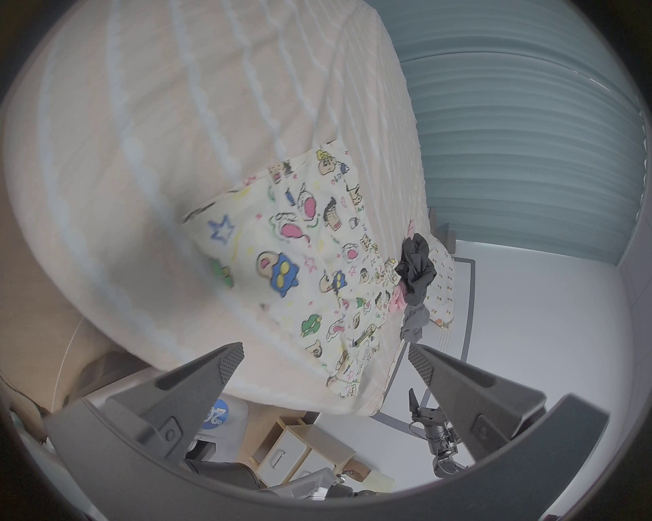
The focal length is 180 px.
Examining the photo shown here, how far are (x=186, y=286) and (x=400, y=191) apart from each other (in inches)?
27.48

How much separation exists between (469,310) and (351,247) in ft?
4.411

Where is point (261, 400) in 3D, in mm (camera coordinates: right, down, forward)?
(-105, 231, 234)

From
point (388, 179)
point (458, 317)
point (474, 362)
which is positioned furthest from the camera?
point (458, 317)

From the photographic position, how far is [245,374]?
7.70 inches

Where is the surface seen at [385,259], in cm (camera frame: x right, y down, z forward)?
(19.4, -0.3, 54.9)

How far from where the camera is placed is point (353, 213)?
34.7cm

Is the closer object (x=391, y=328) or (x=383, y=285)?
(x=383, y=285)

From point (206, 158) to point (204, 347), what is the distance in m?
0.192

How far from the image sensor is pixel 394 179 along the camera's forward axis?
0.543 metres

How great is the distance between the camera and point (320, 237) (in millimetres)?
273

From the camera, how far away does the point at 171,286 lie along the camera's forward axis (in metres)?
0.126

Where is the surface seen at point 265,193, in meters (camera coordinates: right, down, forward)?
(-0.061, -0.069, 0.169)

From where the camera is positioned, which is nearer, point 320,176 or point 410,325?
point 320,176

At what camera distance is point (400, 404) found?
33.20 inches

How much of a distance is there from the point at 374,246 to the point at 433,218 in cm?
153.0

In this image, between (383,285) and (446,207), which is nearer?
(383,285)

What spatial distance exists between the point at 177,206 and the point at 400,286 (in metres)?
0.677

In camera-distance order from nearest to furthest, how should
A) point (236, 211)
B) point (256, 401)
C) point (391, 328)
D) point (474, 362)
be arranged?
point (236, 211)
point (256, 401)
point (391, 328)
point (474, 362)

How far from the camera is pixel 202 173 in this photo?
0.438ft

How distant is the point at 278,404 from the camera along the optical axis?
0.272 metres

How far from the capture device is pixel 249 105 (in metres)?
0.151

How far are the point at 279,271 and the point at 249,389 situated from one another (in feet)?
0.600
